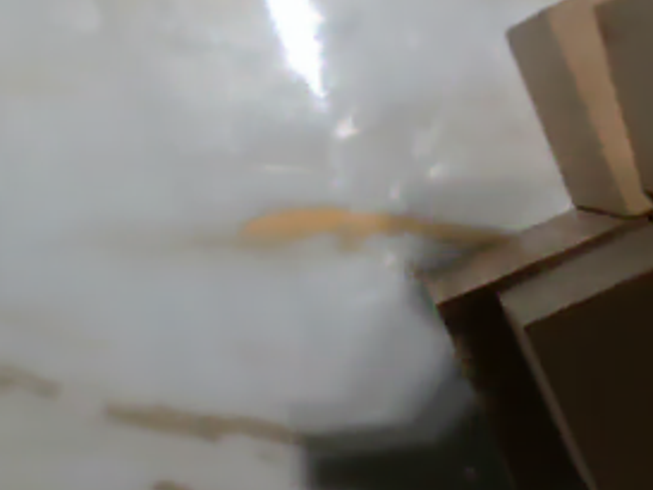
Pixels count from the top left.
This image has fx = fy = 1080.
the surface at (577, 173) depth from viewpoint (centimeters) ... 31.2
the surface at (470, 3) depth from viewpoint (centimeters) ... 33.1
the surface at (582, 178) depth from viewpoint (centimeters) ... 31.2
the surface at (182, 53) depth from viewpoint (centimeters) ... 33.4
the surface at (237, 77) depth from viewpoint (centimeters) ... 33.4
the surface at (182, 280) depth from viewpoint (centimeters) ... 34.1
